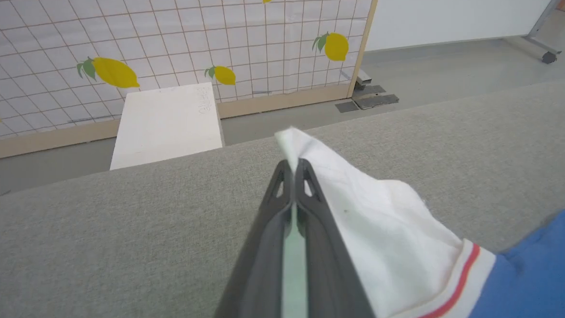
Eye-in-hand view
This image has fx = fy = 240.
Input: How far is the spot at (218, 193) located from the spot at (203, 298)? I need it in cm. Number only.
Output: 6.9
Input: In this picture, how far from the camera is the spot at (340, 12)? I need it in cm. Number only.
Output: 56.1
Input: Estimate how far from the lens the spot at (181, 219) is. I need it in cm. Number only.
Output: 16.4
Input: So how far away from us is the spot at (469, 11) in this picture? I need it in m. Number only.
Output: 0.855
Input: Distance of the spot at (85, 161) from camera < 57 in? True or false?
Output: true
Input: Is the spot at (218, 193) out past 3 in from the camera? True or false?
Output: true
